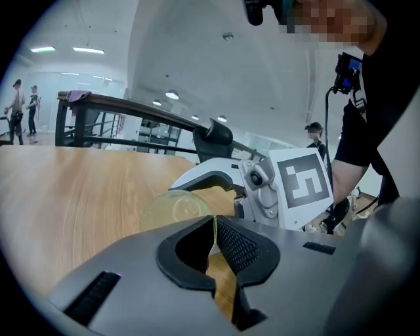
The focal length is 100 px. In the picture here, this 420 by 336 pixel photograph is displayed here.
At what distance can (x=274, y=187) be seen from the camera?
101 mm

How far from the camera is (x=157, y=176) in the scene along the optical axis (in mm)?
343

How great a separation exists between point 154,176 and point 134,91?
14.878 feet

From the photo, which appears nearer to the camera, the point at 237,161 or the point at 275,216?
the point at 275,216

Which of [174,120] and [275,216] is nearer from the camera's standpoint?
[275,216]

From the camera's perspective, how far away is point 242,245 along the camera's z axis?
6.4cm

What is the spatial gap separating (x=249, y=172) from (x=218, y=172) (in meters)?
0.044

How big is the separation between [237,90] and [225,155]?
2.739 metres

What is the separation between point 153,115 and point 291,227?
68.5cm

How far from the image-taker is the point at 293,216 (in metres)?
0.082

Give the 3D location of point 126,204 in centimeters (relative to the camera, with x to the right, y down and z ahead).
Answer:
(-19.6, 8.5, 18.1)

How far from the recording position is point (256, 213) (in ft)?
0.366

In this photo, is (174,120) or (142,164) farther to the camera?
(174,120)

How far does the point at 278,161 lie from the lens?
0.102 m

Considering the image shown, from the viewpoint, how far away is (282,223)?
0.088m

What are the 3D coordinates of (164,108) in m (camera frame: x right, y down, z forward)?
(-2.054, -2.568, 3.703)

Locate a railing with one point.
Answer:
(118,108)

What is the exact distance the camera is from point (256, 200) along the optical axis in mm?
114
